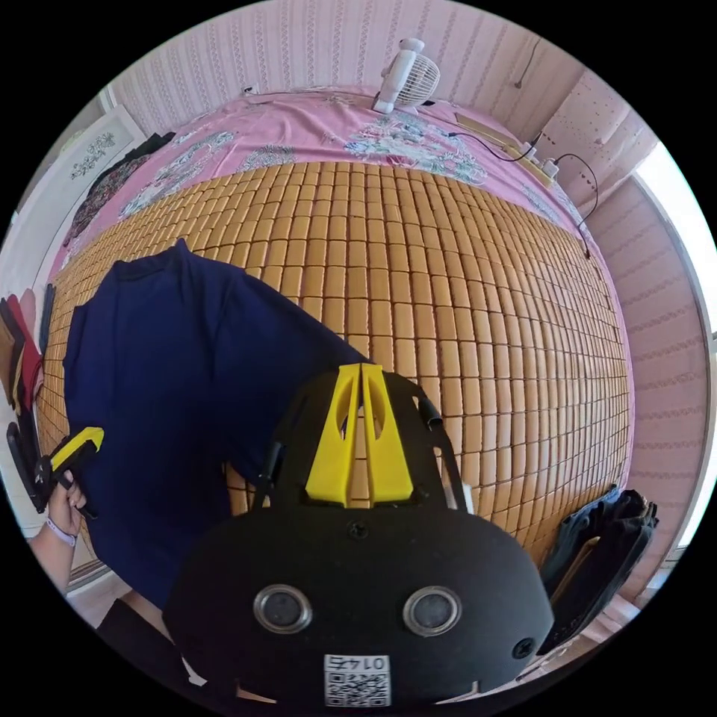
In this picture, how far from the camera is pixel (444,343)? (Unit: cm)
Somewhere near 23.2 cm.
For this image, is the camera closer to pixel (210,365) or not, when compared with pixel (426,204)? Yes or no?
yes
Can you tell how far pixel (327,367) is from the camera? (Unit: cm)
Estimated at 21.1 cm.
